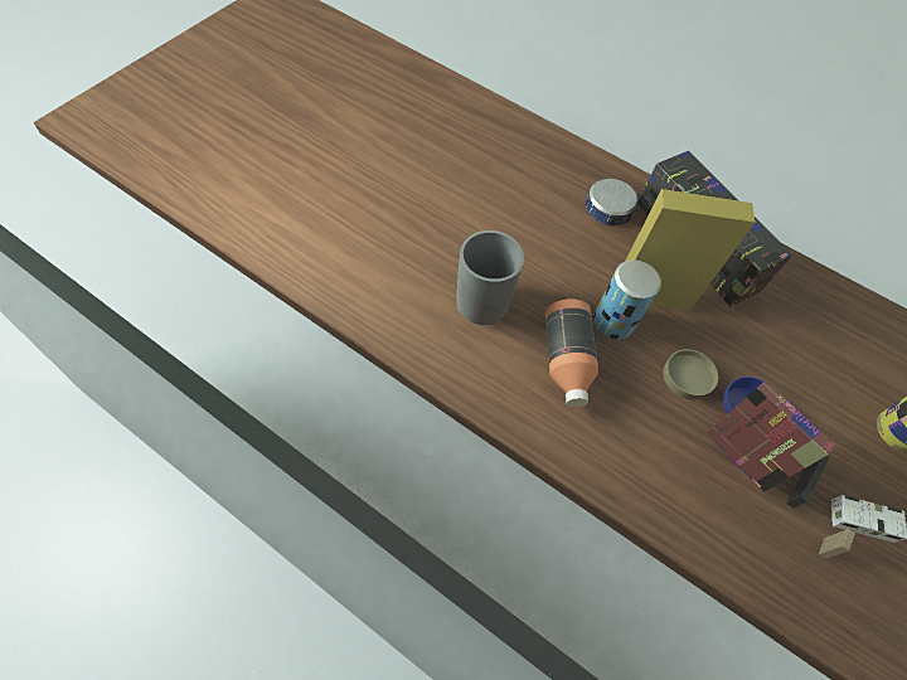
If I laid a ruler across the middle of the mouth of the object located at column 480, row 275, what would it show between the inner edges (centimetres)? 8
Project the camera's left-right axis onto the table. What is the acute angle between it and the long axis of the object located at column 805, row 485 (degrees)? 51
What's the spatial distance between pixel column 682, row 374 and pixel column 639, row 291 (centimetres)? 17
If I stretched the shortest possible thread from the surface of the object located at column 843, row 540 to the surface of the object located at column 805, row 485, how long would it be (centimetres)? 5
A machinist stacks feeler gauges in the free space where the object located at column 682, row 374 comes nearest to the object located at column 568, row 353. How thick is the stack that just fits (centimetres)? 11
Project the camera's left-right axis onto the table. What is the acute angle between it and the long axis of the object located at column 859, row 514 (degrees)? 14
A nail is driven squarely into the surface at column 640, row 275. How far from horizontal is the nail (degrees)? 90
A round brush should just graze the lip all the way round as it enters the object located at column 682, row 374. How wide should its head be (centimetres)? 7
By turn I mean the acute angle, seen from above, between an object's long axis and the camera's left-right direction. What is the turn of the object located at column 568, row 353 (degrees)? 90
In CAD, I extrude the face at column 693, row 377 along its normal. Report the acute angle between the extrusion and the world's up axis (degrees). 0
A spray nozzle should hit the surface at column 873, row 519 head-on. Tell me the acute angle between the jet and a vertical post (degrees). 0
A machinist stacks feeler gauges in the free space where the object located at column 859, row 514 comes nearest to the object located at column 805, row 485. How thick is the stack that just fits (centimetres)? 4
